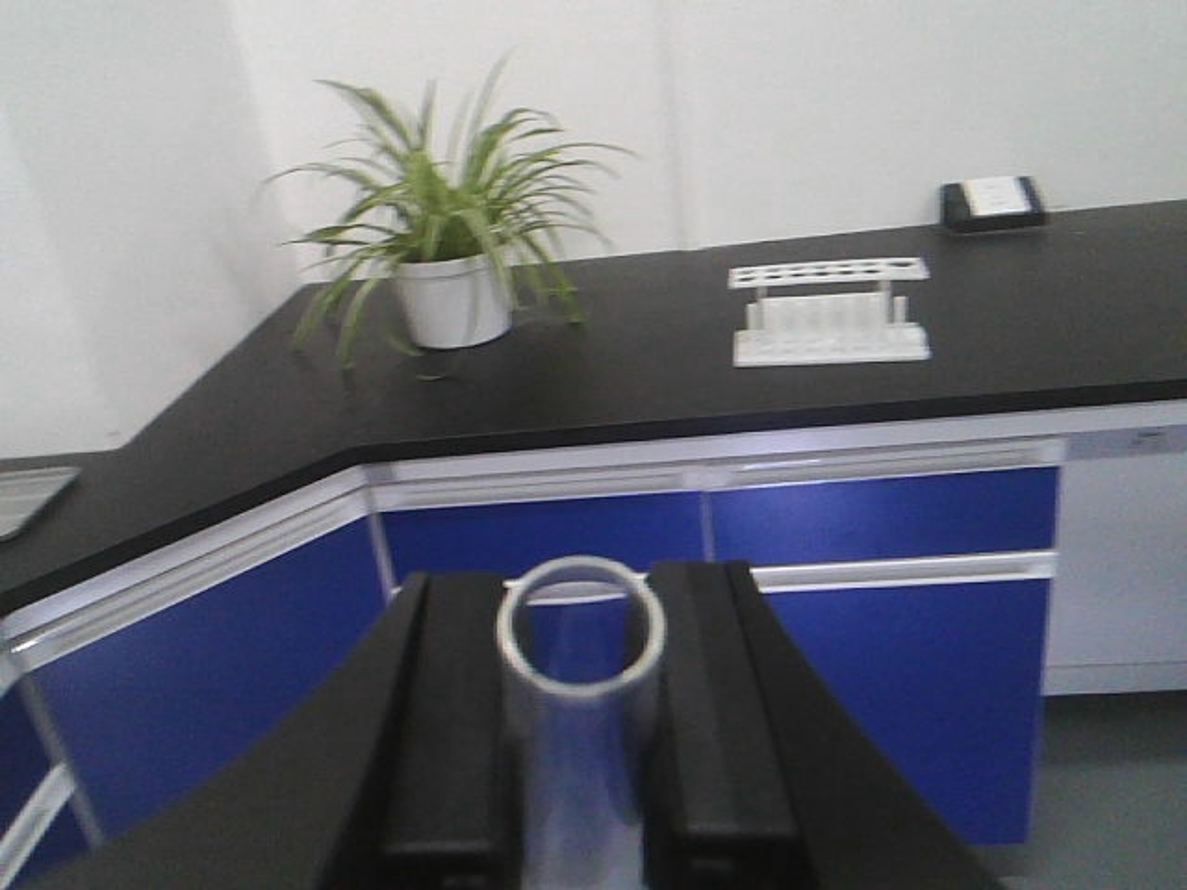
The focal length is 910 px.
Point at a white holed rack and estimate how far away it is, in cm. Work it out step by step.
Pixel: (802, 329)
Edge pixels: (745, 315), (906, 309)
Size in pixels = √((906 - 745)² + (315 - 309)²) = 161 px
Actual size ≈ 21.4 cm
Depth = focal length × actual size / size in pixels = 910 × 21.4 / 161 = 121.0 cm
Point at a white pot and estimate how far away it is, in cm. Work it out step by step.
Pixel: (455, 305)
Edge pixels: (403, 309), (506, 298)
Size in pixels = √((506 - 403)² + (309 - 298)²) = 104 px
Actual size ≈ 14.4 cm
Depth = focal length × actual size / size in pixels = 910 × 14.4 / 104 = 126.0 cm
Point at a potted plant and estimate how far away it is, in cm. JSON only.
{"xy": [464, 223], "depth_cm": 121.7}
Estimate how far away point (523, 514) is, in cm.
108.4
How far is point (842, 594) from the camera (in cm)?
109.7
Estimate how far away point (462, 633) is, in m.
0.101
